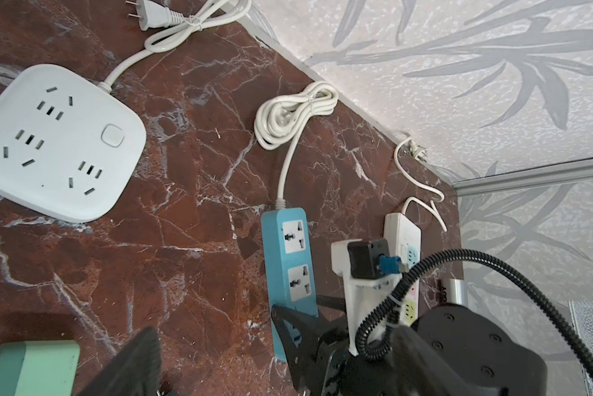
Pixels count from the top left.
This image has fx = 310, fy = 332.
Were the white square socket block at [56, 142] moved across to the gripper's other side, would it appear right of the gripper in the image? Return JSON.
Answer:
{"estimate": "yes"}
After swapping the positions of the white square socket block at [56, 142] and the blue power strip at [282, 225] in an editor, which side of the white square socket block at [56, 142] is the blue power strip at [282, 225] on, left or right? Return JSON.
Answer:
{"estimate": "left"}
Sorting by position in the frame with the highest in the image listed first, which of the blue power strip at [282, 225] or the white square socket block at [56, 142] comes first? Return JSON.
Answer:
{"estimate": "the white square socket block"}
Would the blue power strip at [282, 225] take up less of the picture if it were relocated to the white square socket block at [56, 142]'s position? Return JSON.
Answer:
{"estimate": "no"}
